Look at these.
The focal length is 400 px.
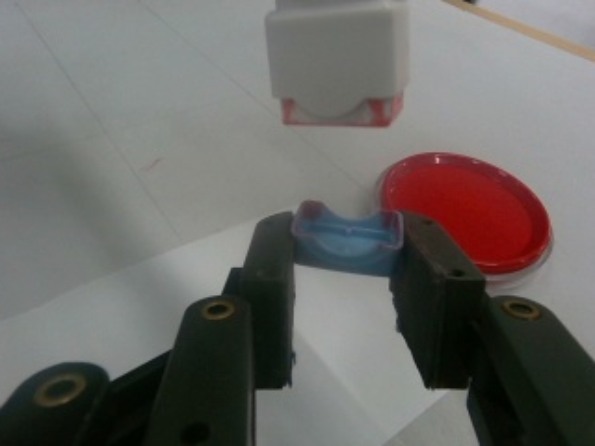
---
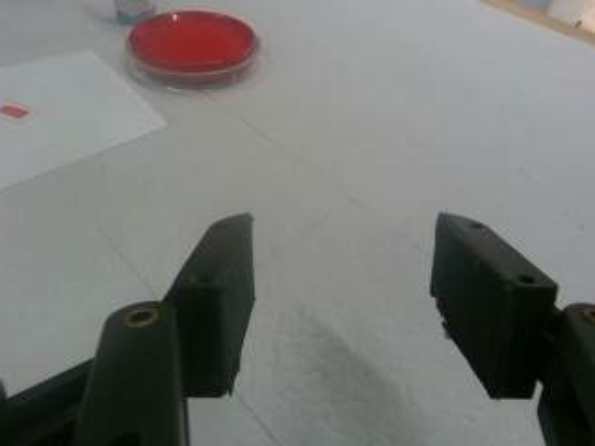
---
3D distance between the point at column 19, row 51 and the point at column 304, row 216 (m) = 0.215
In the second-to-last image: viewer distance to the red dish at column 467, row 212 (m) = 0.178
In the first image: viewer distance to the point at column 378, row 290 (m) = 0.161
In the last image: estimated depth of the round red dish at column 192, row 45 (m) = 0.243
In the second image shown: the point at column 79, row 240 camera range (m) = 0.158
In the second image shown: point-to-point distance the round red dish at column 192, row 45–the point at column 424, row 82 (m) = 0.148
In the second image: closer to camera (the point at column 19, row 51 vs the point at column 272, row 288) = point at column 272, row 288
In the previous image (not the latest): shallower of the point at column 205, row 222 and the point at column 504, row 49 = point at column 205, row 222
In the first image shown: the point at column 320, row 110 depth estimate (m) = 0.076
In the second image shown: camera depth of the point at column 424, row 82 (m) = 0.261
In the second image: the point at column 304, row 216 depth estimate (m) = 0.174
